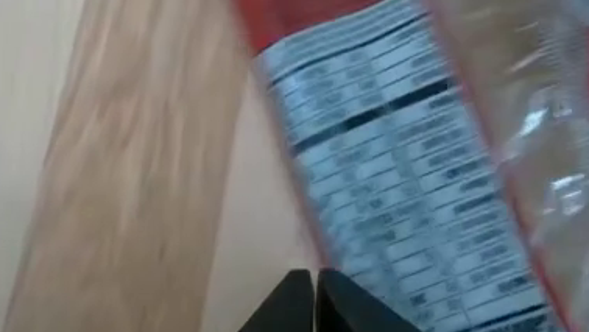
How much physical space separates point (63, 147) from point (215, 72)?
1.69 inches

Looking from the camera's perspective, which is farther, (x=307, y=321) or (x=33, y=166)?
(x=33, y=166)

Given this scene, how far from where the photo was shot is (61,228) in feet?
0.391

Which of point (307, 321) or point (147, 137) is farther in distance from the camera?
point (147, 137)

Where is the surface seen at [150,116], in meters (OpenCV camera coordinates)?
(-0.036, -0.012, 0.127)

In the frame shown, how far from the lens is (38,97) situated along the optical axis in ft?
0.424

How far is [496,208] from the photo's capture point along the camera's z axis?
0.114 metres

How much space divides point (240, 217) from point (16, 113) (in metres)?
0.065

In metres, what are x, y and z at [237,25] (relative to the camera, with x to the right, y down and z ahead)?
(-0.015, -0.036, 0.132)

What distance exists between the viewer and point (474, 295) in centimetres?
11.0

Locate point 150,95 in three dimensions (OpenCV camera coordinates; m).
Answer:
(-0.037, -0.018, 0.128)

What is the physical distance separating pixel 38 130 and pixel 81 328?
52 mm

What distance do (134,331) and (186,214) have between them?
0.097 ft

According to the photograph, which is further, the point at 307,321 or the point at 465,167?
the point at 465,167

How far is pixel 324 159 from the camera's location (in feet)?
0.393

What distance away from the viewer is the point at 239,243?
0.119 metres

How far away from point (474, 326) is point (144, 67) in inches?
3.94

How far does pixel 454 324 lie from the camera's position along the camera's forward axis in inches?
4.27

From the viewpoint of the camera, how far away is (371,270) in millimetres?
112

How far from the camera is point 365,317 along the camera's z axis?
79 millimetres

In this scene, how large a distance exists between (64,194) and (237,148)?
4.4cm
